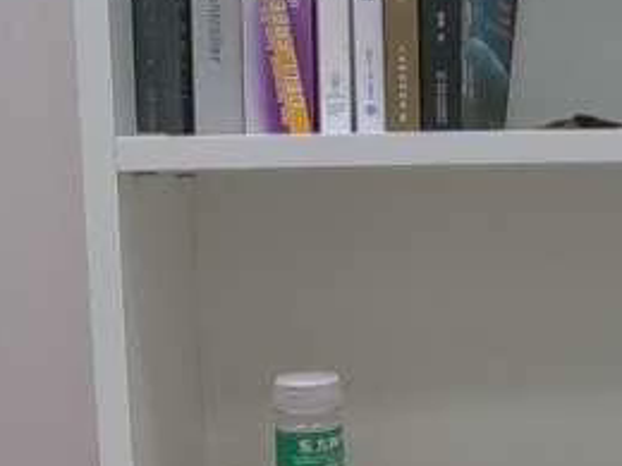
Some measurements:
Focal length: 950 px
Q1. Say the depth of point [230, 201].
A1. Close to 76.3 centimetres.

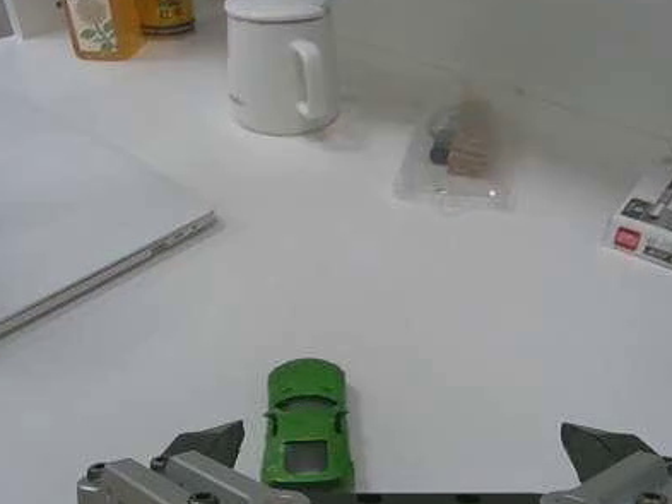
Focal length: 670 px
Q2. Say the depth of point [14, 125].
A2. Close to 54.8 centimetres.

